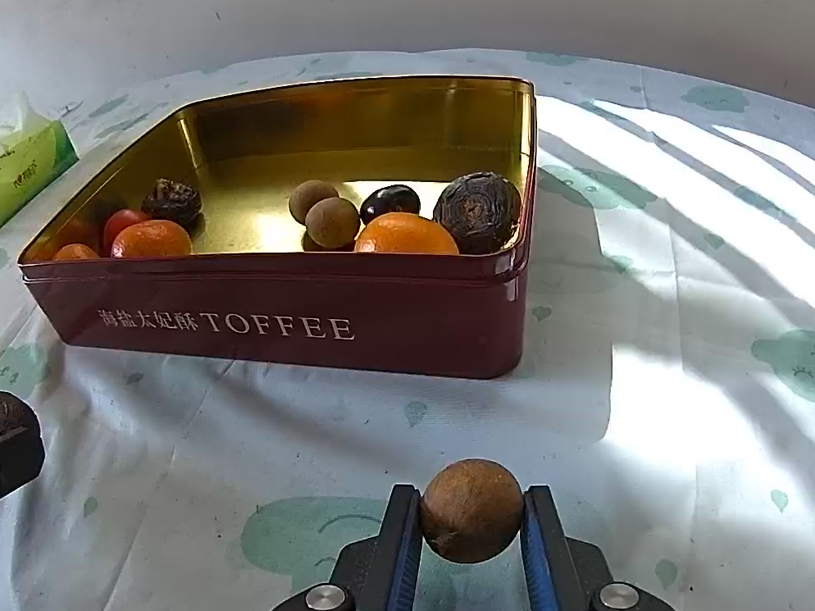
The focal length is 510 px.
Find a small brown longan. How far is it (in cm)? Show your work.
Location: (471, 512)
Endpoints: (471, 459), (471, 563)
Size in the image = 563 - 459 = 104 px
Physical size ≈ 2.4 cm
Distance = focal length × physical size / size in the image = 510 × 2.4 / 104 = 11.8 cm
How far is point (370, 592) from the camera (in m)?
0.079
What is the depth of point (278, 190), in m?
0.268
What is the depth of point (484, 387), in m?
0.173
